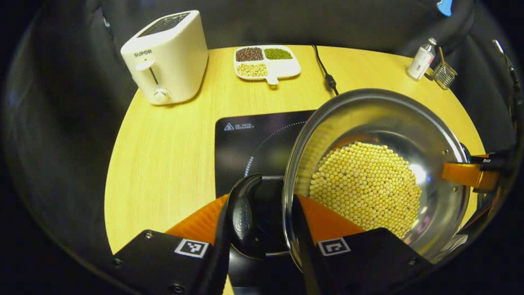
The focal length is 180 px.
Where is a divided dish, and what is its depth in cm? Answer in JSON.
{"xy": [266, 62], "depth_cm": 39.2}
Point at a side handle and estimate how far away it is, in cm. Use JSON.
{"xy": [244, 215], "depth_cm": 10.2}
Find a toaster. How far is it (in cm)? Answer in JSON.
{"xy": [166, 58], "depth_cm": 23.0}
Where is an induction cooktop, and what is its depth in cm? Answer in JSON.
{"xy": [257, 140], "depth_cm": 22.5}
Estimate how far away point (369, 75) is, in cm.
39.9
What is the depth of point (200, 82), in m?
0.343
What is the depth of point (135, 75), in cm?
24.3
